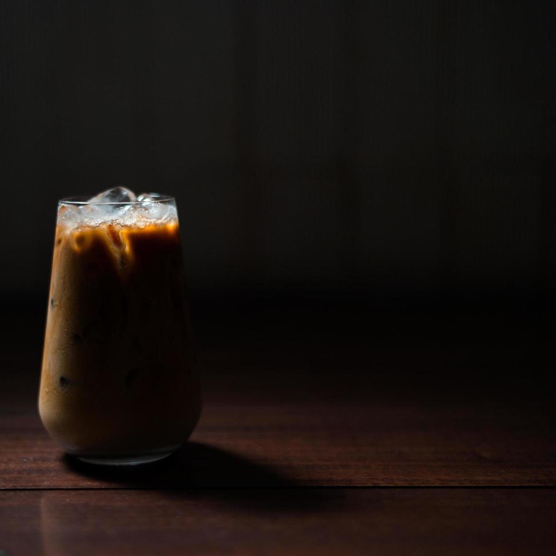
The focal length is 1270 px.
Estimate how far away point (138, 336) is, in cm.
59.7
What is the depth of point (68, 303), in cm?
60.7
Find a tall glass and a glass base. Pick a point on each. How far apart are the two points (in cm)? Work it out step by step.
Tall glass: pixel (119, 334), depth ≈ 59.6 cm
Glass base: pixel (125, 459), depth ≈ 60.6 cm
Offset across the image ≈ 6.0 cm
Depth offset = 60.6 − 59.6 = 1.0 cm
Distance = √(offset across the image² + depth offset²) = √(6.0² + 1.0²) = 6.1 cm
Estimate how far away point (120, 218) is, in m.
0.604
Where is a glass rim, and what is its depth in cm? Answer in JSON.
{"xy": [87, 202], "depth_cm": 60.9}
